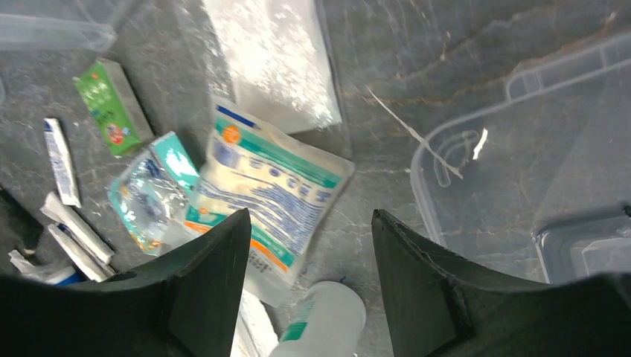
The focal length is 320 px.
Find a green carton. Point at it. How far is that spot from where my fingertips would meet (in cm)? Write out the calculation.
Where the fingertips would meet: pixel (310, 215), depth ≈ 15.0 cm
Green carton: pixel (103, 88), depth ≈ 21.5 cm
Ahead = object depth − fingertip depth = 21.5 − 15.0 = 6.5 cm
Right of the fingertips ≈ -14.0 cm
Down from the fingertips ≈ -7.8 cm
Straight-line distance = √(ahead² + right² + down²) = √(6.5² + (-14.0)² + (-7.8)²) = 17.3 cm
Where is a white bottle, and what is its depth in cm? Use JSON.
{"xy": [323, 332], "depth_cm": 18.3}
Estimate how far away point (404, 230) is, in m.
0.113
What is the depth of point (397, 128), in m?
0.173
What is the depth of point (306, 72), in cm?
17.8
